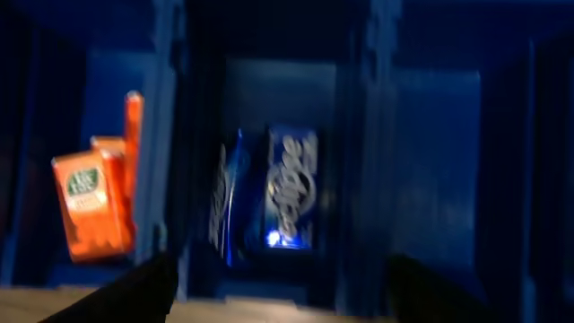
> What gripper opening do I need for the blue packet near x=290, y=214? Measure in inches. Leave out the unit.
1.2
